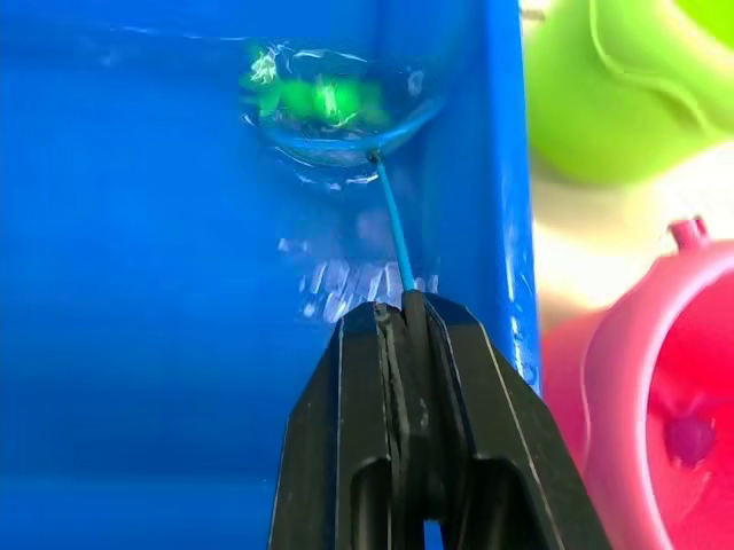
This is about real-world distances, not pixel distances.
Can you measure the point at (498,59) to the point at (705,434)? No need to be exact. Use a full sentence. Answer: The real-world distance between the point at (498,59) and the point at (705,434) is approximately 0.17 meters.
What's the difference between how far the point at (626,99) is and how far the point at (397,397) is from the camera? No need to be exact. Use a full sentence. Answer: The distance from the camera to the point at (626,99) minus the distance to the point at (397,397) comes out to 0.09 meters.
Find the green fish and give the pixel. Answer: (314,97)
